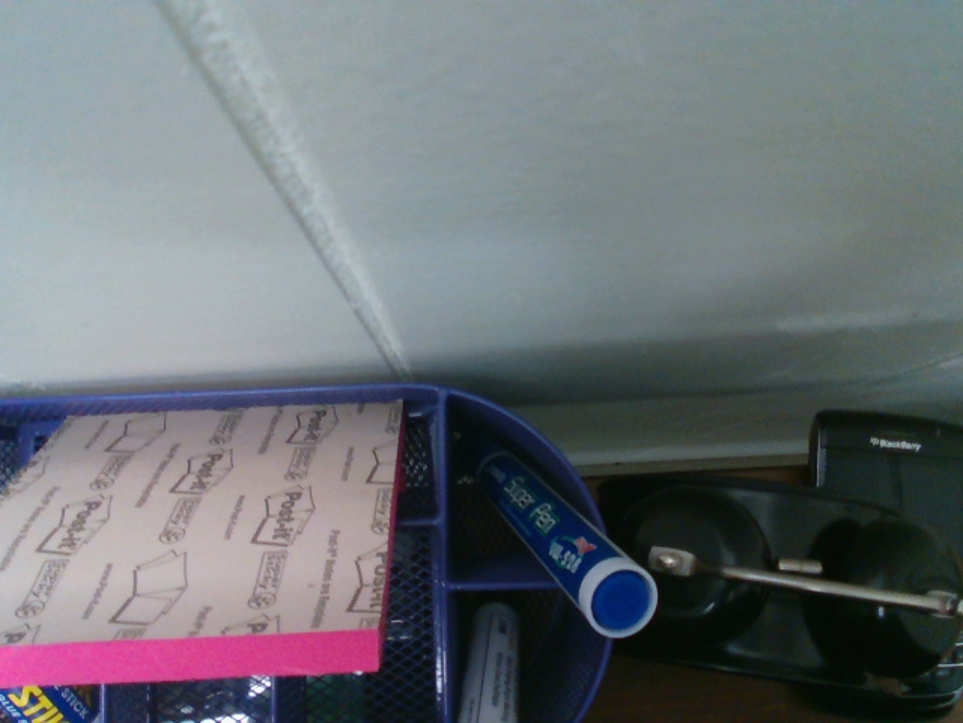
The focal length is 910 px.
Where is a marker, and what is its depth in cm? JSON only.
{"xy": [566, 543], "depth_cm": 22.7}
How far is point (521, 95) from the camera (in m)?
0.10
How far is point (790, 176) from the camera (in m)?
0.12
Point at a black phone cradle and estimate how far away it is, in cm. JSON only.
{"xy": [783, 588], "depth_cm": 21.8}
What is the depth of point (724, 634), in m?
0.24
